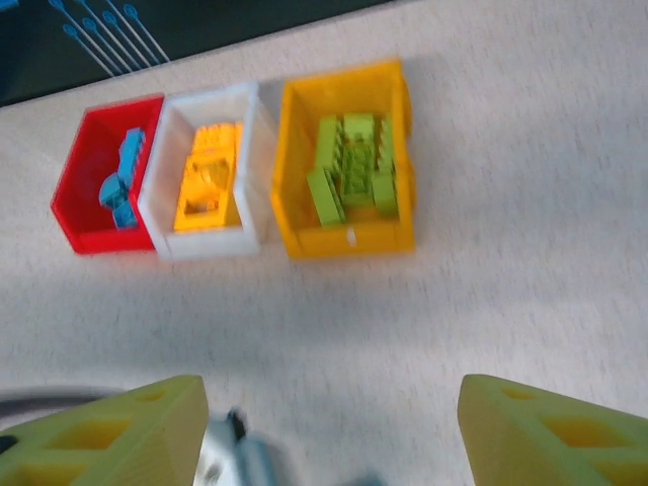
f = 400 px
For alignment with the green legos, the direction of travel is right.
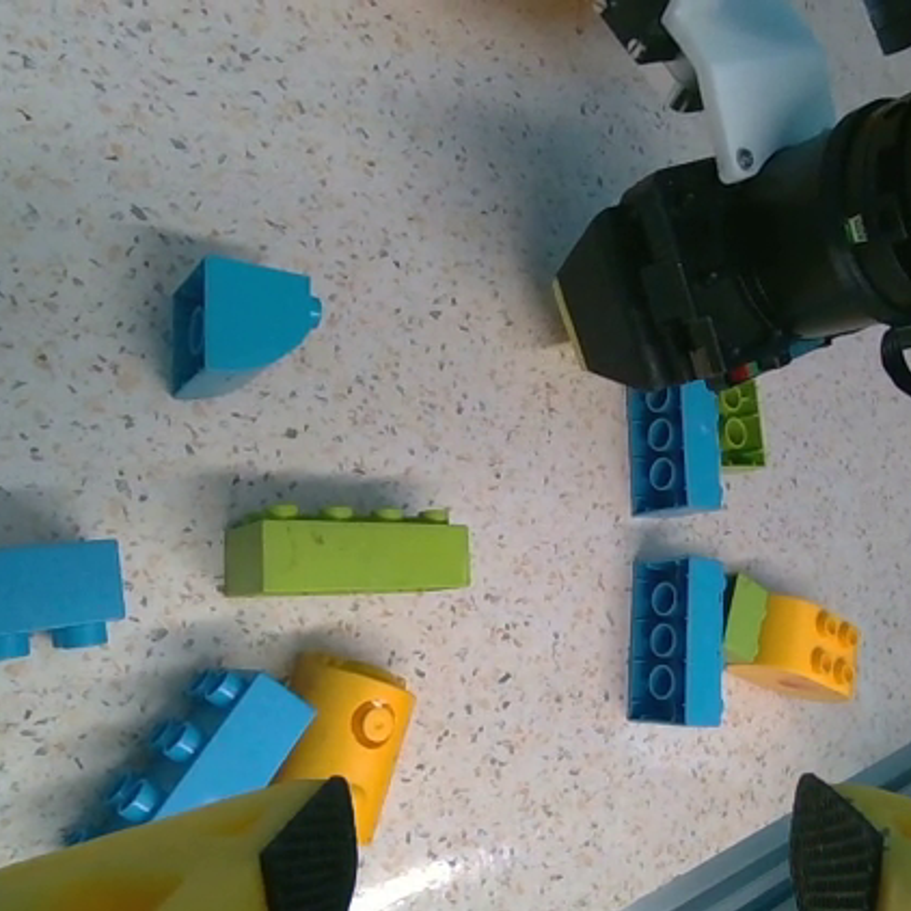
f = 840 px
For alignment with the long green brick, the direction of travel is left.
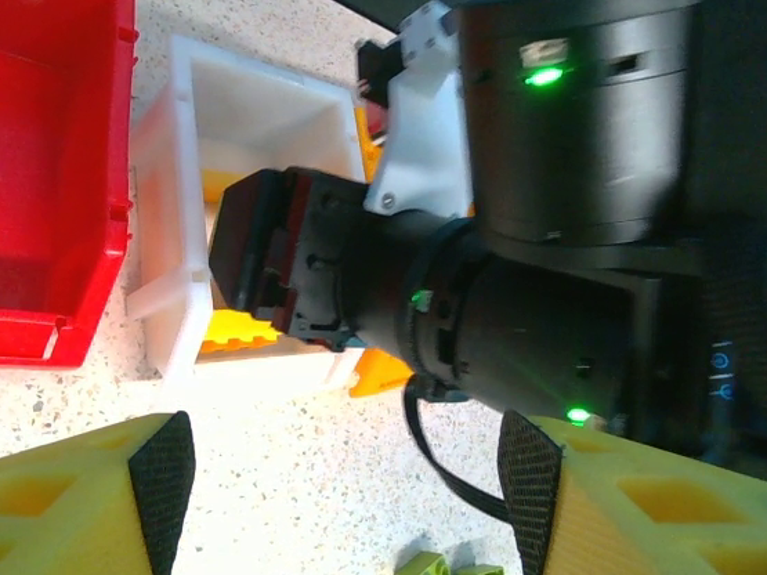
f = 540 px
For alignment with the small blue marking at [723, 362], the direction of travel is right.
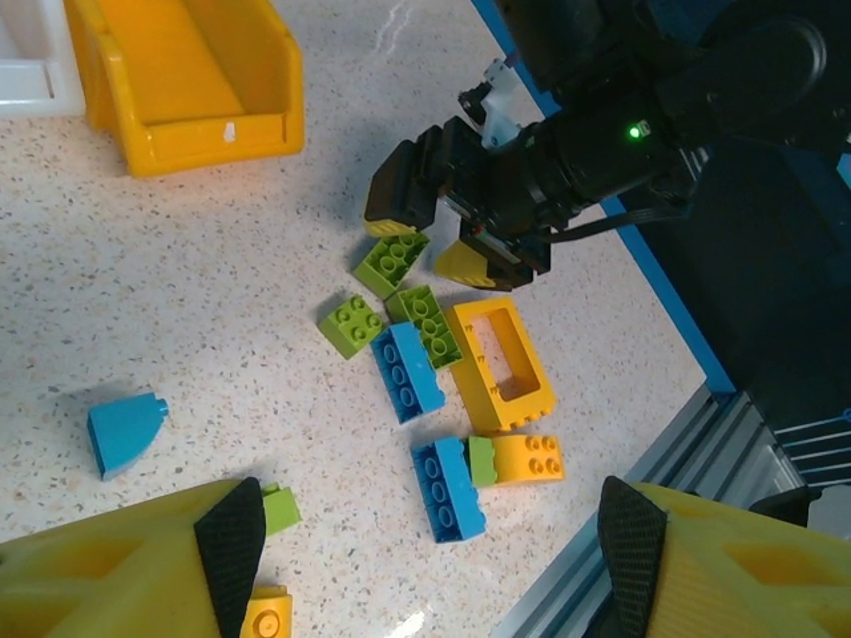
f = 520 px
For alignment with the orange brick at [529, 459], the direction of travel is right.
